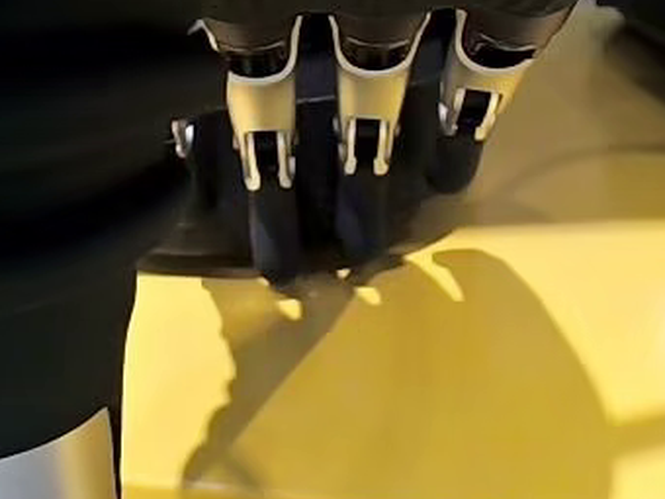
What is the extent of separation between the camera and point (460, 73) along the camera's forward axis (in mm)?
142

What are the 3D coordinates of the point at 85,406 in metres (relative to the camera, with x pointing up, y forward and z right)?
(-0.018, 0.071, -0.029)

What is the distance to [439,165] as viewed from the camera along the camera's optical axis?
0.551ft

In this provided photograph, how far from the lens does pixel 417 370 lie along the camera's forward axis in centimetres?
13.6

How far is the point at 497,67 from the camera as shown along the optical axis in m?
0.137

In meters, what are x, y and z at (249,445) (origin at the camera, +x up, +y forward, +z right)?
(-0.039, 0.121, -0.017)

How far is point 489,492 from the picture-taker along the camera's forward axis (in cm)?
10.7

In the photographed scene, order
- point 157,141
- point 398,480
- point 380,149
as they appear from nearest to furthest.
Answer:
point 157,141
point 398,480
point 380,149

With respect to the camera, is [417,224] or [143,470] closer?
[143,470]

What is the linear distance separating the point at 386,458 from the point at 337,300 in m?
0.053

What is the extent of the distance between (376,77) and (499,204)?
74 millimetres

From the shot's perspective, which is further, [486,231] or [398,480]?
[486,231]

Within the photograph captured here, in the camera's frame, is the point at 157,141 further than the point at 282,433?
No

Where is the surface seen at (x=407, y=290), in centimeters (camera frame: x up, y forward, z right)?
(-1.1, 16.1, 2.0)

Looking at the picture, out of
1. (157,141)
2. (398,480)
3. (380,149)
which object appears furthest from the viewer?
(380,149)

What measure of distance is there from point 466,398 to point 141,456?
0.068m

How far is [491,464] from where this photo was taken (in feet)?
0.368

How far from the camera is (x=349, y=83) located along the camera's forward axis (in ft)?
0.469

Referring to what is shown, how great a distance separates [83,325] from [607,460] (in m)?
0.095

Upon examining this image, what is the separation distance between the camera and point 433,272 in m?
0.166

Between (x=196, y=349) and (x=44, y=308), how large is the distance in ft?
0.298

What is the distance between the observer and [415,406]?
0.127 metres
